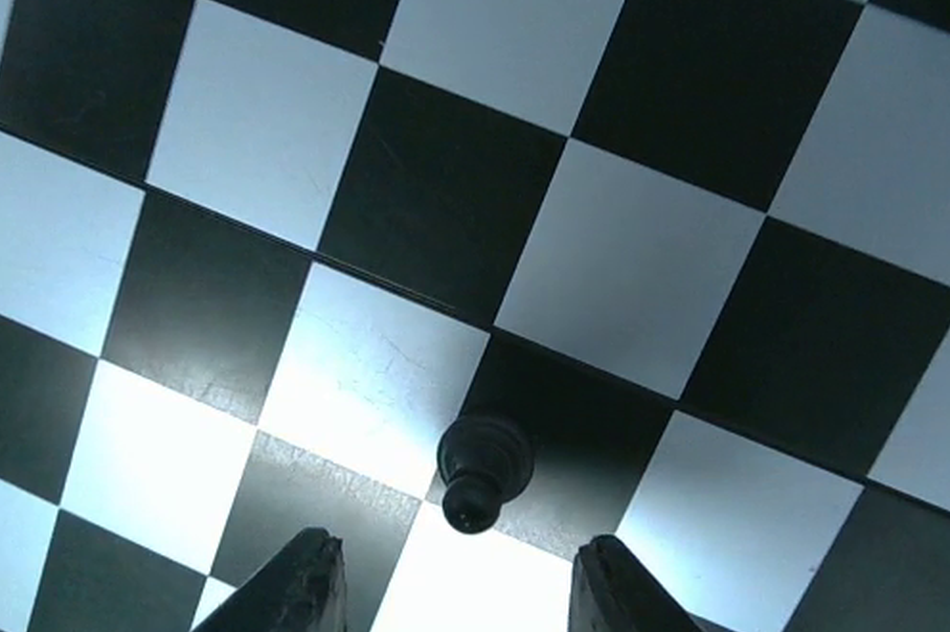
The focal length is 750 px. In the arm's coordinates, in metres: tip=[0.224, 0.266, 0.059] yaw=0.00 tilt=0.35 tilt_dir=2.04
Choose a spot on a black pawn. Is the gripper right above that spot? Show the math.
Black pawn: at (483, 445)
Spot straight below the gripper: (477, 531)
Offset right in the picture ≈ -0.001 m
Offset up in the picture ≈ 0.007 m
Picture right, in the arm's axes = (cos(yaw), sin(yaw)) = (cos(0.00), sin(0.00)) = (1.000, 0.000)
Picture up, in the arm's axes = (-sin(yaw), cos(yaw)) = (0.000, 1.000)
Move = offset right × picture right + offset up × picture up = -0.001 × (1.000, 0.000) + 0.007 × (0.000, 1.000) = (-0.001, 0.007) m
New position = tip + move = (0.224, 0.266) + (-0.001, 0.007) = (0.223, 0.273) m
Distance to move = √((-0.001)² + 0.007²) = 0.007 m
Lined up (within 0.02 m)? 0.007 < 0.02, so yes
